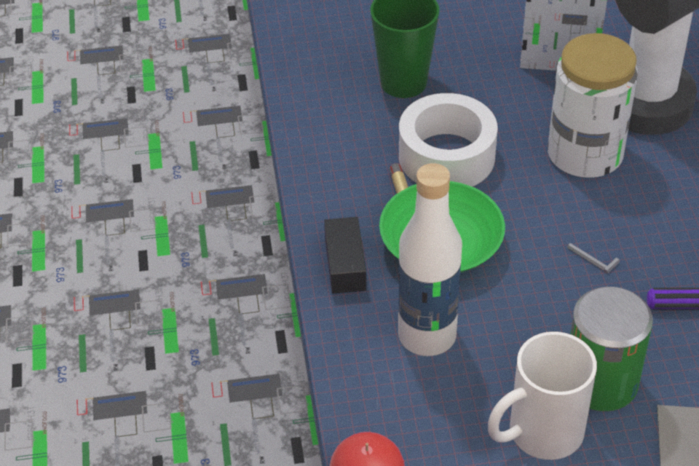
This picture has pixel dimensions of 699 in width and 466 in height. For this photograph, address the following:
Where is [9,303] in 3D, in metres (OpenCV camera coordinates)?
(-0.558, 0.117, 2.384)

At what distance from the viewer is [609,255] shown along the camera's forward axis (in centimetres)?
156.3

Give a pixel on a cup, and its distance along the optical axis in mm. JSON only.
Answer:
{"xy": [404, 46], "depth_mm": 1666}

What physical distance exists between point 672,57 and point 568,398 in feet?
1.623

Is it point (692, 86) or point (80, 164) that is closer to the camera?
point (692, 86)

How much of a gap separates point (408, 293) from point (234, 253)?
106.8 centimetres

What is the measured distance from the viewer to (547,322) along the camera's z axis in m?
1.503

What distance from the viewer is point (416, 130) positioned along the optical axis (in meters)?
1.660

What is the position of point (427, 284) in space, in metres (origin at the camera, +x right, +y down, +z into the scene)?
(0.075, 0.049, 1.393)

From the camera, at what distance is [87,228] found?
2.496 m

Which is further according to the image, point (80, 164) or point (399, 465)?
point (80, 164)

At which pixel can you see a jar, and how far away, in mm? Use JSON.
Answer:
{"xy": [592, 105], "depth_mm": 1555}

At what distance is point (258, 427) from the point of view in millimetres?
2211

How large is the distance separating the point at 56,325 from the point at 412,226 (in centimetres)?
113.2

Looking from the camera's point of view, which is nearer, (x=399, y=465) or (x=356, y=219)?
(x=399, y=465)

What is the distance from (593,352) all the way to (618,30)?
1.947ft

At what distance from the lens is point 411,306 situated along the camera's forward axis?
4.681ft

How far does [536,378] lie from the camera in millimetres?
1407

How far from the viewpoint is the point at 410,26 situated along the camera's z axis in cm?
173.1
